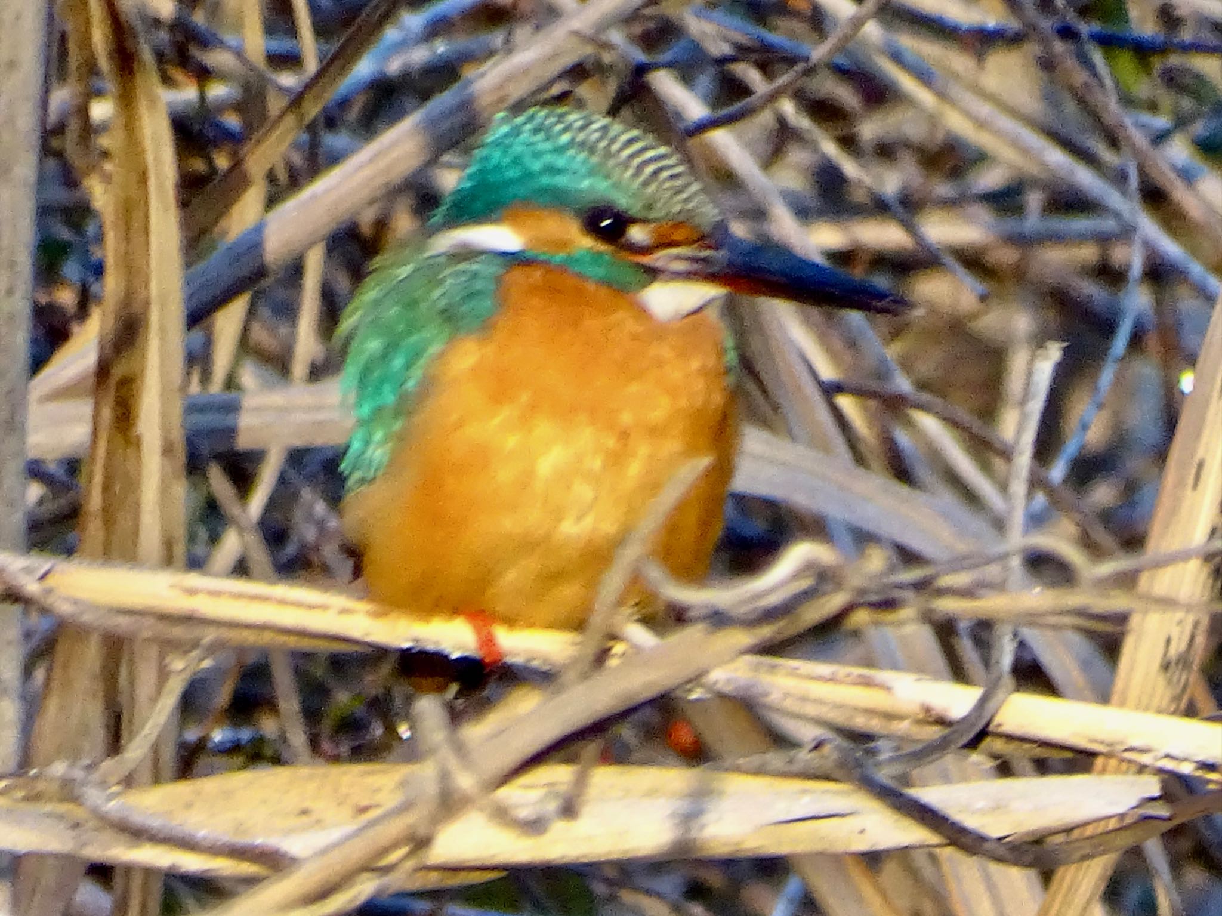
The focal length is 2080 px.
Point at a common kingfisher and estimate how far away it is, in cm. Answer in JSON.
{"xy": [550, 372], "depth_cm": 34.3}
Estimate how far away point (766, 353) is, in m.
0.409
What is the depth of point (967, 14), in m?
0.471
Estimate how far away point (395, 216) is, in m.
0.477
